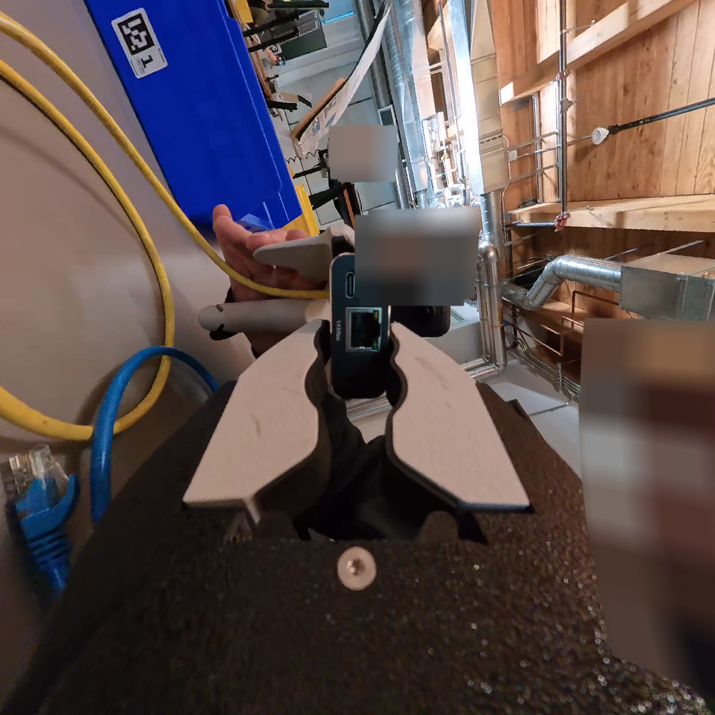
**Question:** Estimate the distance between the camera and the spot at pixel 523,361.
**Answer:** 4.38 meters.

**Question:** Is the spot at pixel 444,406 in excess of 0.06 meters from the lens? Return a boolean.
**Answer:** True

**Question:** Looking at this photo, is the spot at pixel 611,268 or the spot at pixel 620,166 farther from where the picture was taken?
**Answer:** The spot at pixel 620,166.

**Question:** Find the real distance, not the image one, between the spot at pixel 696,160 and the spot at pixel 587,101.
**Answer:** 1.16 meters.

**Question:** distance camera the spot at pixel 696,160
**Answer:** 2.16 meters.

